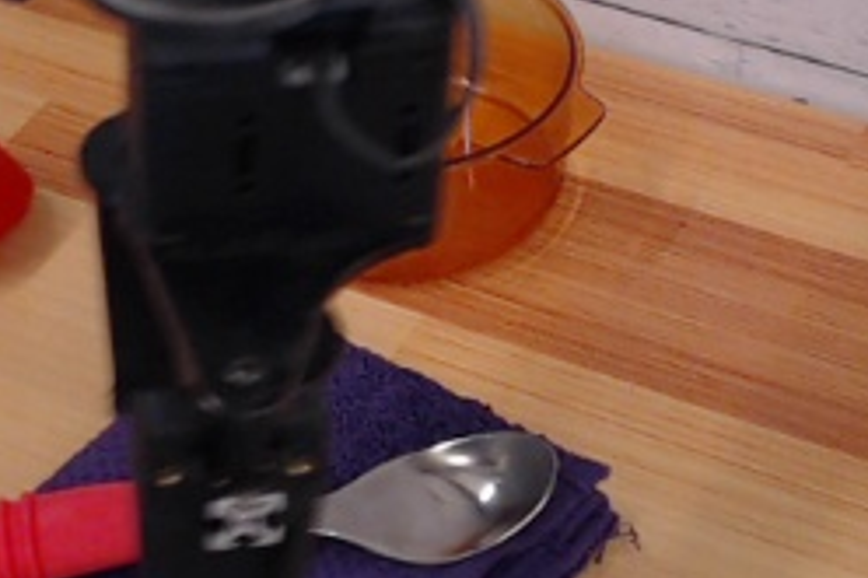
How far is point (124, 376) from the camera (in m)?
0.40
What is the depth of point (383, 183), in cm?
32.7
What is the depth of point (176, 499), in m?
0.32
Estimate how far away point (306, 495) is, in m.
0.33
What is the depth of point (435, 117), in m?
0.32
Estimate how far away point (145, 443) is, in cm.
31.6
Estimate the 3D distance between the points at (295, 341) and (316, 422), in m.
0.01
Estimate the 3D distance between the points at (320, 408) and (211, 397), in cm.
2.4
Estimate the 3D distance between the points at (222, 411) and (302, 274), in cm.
2.5
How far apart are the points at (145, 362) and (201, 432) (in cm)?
8.3
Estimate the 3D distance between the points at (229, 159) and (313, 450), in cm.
4.6
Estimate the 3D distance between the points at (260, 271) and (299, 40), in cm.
3.6
